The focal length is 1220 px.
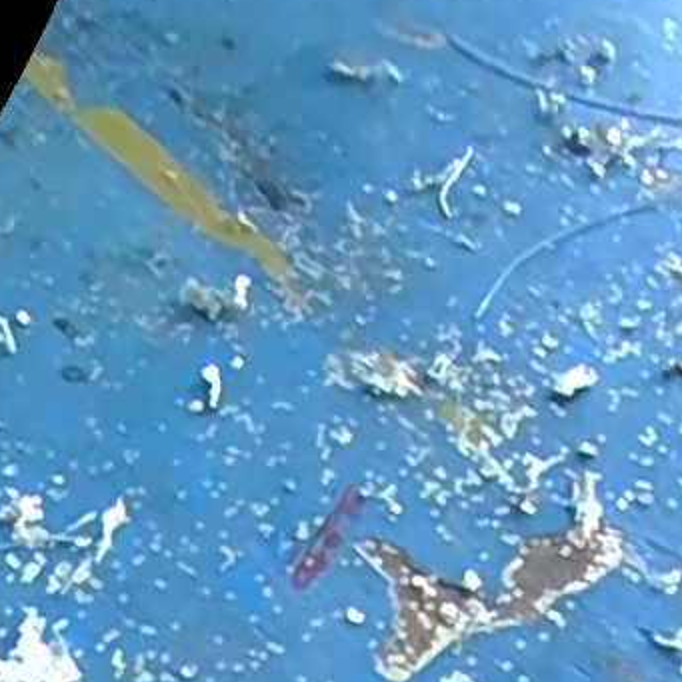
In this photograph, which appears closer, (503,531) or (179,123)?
(503,531)

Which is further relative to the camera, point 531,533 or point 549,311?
point 549,311

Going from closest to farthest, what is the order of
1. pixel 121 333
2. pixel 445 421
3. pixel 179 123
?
pixel 445 421 < pixel 121 333 < pixel 179 123

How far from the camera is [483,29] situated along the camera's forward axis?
23.74 inches

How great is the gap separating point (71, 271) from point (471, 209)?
166mm

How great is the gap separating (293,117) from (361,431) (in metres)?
0.198

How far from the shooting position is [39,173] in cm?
54.9

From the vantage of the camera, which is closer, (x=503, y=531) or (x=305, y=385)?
(x=503, y=531)

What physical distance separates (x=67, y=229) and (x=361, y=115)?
0.470 feet

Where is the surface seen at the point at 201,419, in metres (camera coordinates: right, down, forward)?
(-0.050, 0.028, 0.440)

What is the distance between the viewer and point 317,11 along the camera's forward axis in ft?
2.062

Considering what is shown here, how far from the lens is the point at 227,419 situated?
43.8cm

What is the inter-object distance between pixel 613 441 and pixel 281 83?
0.870 ft

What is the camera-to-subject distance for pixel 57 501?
41.8 centimetres

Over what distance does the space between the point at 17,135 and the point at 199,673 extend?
30.0cm

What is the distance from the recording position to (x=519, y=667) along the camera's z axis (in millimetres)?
356

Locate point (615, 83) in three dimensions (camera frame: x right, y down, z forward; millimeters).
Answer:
(126, -118, 564)

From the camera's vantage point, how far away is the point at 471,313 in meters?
0.463

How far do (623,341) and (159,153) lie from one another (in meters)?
0.229

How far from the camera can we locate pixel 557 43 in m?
0.590

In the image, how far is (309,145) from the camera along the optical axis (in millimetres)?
549

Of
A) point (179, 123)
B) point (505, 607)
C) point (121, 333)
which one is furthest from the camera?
point (179, 123)

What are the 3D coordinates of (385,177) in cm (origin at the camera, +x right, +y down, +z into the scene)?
(1.9, -7.0, 52.6)
